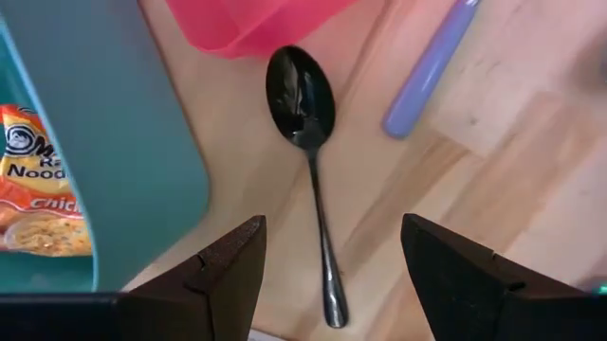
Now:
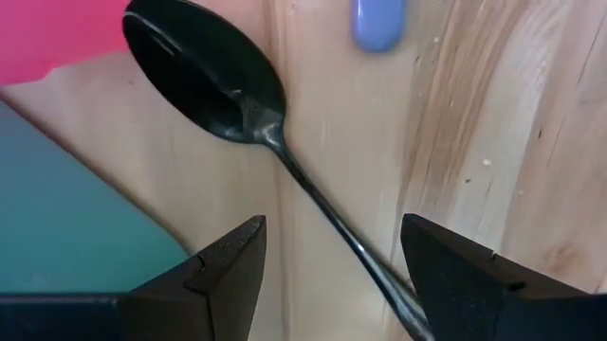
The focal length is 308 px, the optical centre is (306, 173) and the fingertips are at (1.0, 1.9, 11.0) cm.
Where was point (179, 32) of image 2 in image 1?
[300, 69]
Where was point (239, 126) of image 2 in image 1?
[296, 133]
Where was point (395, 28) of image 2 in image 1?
[406, 130]
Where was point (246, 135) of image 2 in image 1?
[298, 140]
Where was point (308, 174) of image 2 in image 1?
[319, 179]
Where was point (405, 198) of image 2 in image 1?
[365, 221]
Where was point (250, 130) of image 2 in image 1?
[303, 138]
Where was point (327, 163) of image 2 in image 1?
[333, 179]
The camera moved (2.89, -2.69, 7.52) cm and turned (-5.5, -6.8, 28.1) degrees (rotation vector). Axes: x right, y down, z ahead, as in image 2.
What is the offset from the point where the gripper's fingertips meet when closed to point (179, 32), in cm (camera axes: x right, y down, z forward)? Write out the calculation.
In image 1: (300, 69)
Lens distortion: small
Corrected for the turn = (300, 69) rotated by (5.5, 6.8, -28.1) degrees = (278, 44)
Parallax in x = 278 - 179 = 99 px
Pixels from centre = 278 - 306 = -28 px
Depth = (focal length * move right - pixels from centre * move ahead) / parallax = (308 * 2.89 - (-28) * 7.52) / 99 = (890.12 - (-210.56)) / 99 = 1100.68 / 99 = 11.1 cm
Right of the camera = (x - centre x) * depth / focal length = (179 - 306) * 11.1 / 308 = -4.6 cm
Down from the camera = (y - centre y) * depth / focal length = (32 - 173) * 11.1 / 308 = -5.1 cm
From the fingertips = (right, down, depth) - fingertips = (-4.6, -5.1, 11.1) - (1.0, 1.9, 11.0) = (-5.6, -7.0, 0.1) cm
Is that point where the fingertips would close? no
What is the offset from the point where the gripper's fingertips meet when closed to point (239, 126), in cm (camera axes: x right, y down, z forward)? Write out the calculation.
In image 1: (296, 133)
Lens distortion: small
Corrected for the turn = (296, 133) rotated by (5.5, 6.8, -28.1) degrees = (306, 104)
Parallax in x = 306 - 239 = 67 px
Pixels from centre = 306 - 306 = 0 px
Depth = (focal length * move right - pixels from centre * move ahead) / parallax = (308 * 2.89 - 0 * 7.52) / 67 = (890.12 - 0) / 67 = 890.12 / 67 = 13.3 cm
Right of the camera = (x - centre x) * depth / focal length = (239 - 306) * 13.3 / 308 = -2.9 cm
Down from the camera = (y - centre y) * depth / focal length = (126 - 173) * 13.3 / 308 = -2.0 cm
From the fingertips = (right, down, depth) - fingertips = (-2.9, -2.0, 13.3) - (1.0, 1.9, 11.0) = (-3.9, -3.9, 2.3) cm
Is that point where the fingertips would close? no
